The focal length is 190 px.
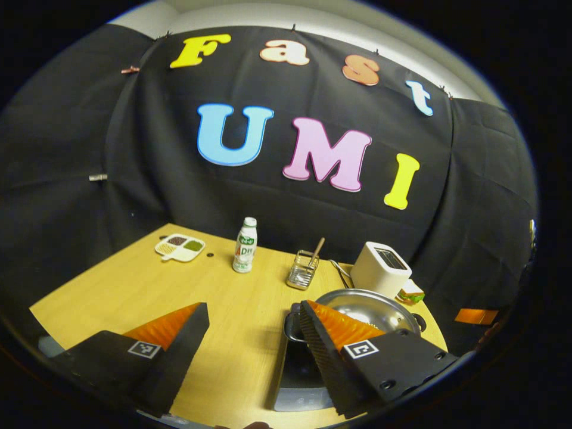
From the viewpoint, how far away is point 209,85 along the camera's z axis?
2.128ft

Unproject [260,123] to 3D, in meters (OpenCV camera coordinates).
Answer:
(-0.092, -0.445, 0.727)

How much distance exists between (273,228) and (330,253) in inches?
12.36

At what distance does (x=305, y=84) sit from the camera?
0.673 m

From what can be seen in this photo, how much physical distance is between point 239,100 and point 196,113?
0.211 m

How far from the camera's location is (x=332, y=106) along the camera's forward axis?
0.707m

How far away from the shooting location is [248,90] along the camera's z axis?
0.673 m

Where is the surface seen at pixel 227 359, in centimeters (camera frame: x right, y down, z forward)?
(-9.8, 32.9, 26.1)

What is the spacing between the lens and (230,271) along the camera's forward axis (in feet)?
1.895

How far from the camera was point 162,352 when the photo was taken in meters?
0.056

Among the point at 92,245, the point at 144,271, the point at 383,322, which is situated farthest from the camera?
the point at 92,245

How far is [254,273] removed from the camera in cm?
60.4

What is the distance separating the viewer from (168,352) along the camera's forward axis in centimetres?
5.9

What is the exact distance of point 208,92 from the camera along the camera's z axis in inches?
26.00

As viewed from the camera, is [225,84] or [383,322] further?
[225,84]

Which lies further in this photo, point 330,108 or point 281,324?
point 330,108

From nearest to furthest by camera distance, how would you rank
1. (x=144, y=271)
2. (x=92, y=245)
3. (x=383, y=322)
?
(x=383, y=322) < (x=144, y=271) < (x=92, y=245)

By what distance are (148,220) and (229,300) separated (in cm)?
68.3

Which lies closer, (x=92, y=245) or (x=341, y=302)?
(x=341, y=302)

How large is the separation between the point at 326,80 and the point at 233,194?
766 mm

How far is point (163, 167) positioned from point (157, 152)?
0.306 feet

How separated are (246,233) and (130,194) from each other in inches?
27.56

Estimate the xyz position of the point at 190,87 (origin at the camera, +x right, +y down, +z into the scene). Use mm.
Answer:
(-421, -710, 642)
